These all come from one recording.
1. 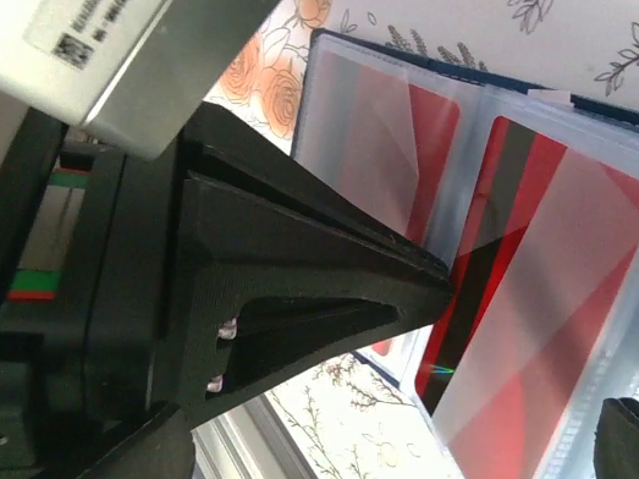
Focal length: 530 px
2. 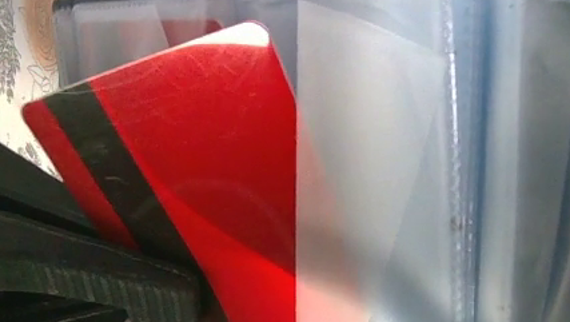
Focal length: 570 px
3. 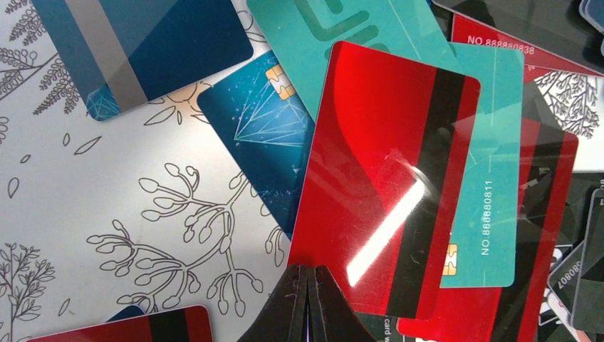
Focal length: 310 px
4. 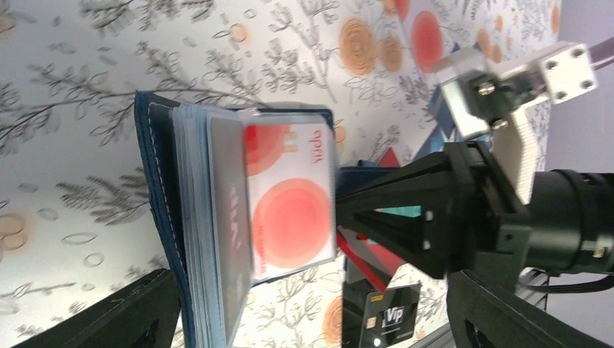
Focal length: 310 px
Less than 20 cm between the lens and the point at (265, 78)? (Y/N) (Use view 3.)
Y.
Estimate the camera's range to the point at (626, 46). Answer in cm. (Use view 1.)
10.6
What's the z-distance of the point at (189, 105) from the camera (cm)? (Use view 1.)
6.6
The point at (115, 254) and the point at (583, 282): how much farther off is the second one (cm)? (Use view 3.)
2.2
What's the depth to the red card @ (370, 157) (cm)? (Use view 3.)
10.1
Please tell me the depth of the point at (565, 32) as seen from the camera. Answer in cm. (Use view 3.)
11.4
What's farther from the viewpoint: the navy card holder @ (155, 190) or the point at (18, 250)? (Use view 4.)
point at (18, 250)
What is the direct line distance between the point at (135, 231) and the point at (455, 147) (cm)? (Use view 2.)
7.0
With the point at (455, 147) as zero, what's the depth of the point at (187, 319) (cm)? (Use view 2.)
4.2
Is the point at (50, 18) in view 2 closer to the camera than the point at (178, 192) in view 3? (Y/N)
N.
